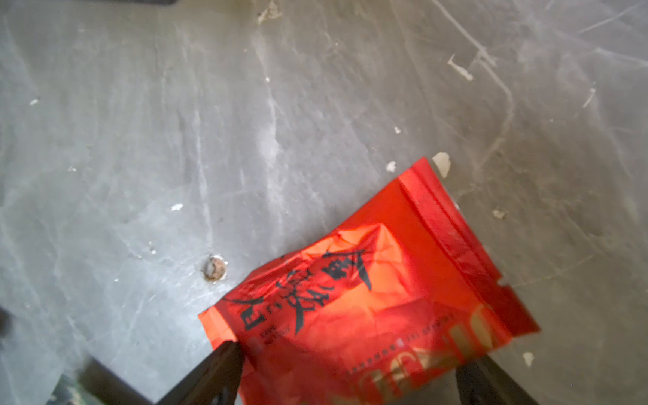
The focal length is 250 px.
line length the red sachet at pixel (366,288) to the point at (148,88) ... 12.0 centimetres
the red sachet at pixel (366,288) camera range ... 7.7 centimetres
distance camera to the point at (570,272) ... 9.9 centimetres
nearer item, the point at (197,298) vs the point at (304,310) ... the point at (304,310)
